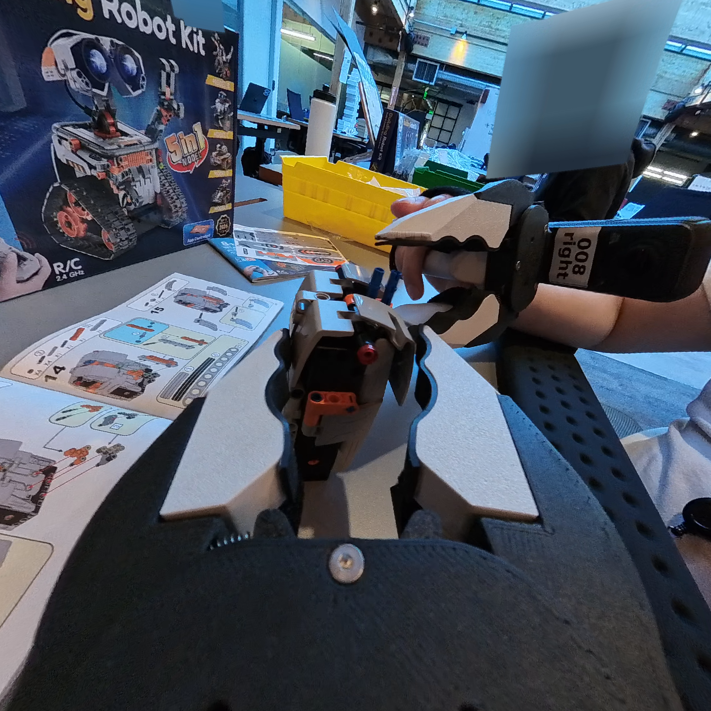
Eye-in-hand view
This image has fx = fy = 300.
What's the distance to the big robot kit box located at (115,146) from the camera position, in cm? 26.4 cm.
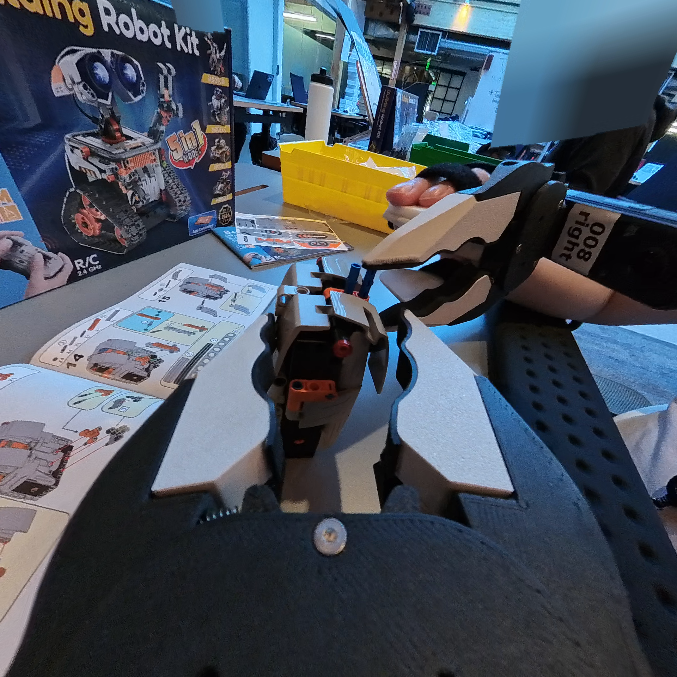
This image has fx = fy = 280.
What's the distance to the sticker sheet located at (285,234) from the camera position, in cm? 46.3 cm.
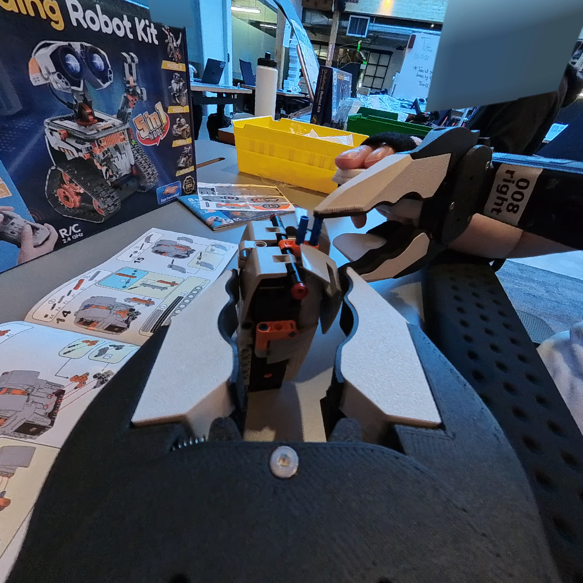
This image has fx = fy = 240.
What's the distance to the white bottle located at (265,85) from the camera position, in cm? 81.7 cm.
